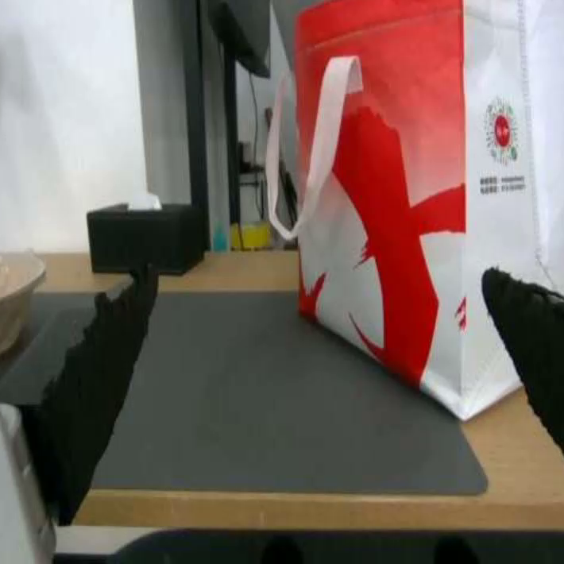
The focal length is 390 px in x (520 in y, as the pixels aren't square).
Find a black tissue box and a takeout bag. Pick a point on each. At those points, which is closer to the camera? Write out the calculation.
Black tissue box: at (165, 239), depth ≈ 74.3 cm
Takeout bag: at (430, 117), depth ≈ 32.7 cm
Depths: 32.7 < 74.3
Closer: takeout bag
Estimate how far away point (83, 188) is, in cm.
93.0
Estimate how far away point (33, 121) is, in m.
0.909
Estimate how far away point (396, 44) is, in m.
0.327
